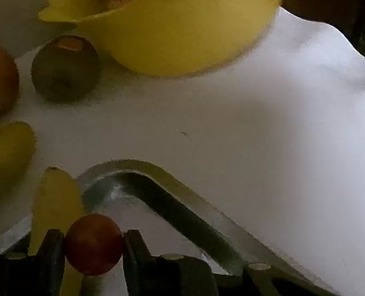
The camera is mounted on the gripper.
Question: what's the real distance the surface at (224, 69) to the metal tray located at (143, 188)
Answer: 145 millimetres.

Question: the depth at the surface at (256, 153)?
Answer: 289 millimetres.

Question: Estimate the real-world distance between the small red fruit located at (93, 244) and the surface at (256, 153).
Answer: 178 millimetres.

